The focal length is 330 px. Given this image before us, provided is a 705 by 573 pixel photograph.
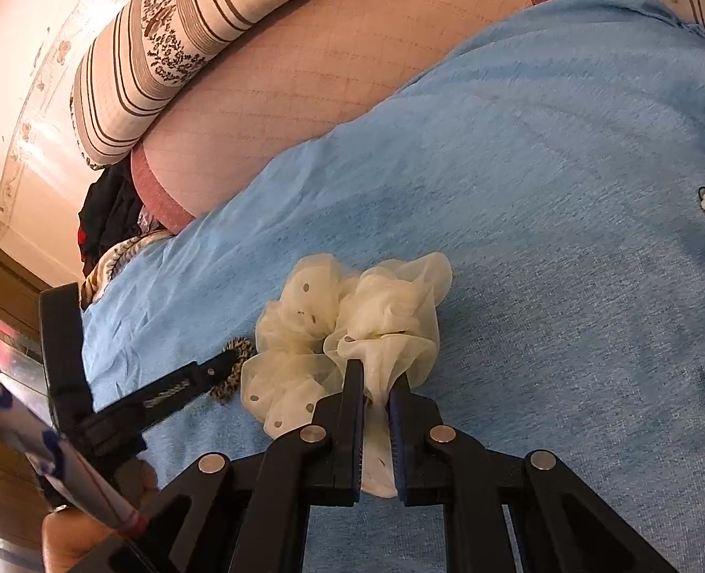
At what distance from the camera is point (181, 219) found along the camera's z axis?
51.2 cm

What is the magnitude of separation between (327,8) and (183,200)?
371 millimetres

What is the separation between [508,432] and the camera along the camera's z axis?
0.126 m

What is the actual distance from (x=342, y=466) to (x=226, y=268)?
0.934ft

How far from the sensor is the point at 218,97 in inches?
14.89

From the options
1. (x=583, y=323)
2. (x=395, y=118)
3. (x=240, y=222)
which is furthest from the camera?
(x=240, y=222)

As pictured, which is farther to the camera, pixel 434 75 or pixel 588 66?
pixel 434 75

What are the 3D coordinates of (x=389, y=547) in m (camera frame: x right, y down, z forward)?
(0.016, 0.130, 0.124)

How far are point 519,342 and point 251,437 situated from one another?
0.593ft

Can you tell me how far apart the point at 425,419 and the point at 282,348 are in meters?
0.090

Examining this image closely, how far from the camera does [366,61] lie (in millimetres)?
347

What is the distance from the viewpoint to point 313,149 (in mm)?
366

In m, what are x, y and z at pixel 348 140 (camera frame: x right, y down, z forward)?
(-0.006, -0.160, 0.332)

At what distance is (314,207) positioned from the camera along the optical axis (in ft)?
0.946

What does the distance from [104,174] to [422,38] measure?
77.2 centimetres

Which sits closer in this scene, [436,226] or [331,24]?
[436,226]

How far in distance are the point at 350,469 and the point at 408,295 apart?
6.9cm

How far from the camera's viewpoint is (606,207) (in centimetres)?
13.8

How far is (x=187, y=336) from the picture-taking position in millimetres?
308

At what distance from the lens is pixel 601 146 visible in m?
0.154

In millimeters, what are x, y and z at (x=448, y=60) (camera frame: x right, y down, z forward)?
(116, -283, 323)

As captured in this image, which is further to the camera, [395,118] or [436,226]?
[395,118]

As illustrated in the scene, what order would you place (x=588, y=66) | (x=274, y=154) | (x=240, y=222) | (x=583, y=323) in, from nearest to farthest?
(x=583, y=323), (x=588, y=66), (x=240, y=222), (x=274, y=154)
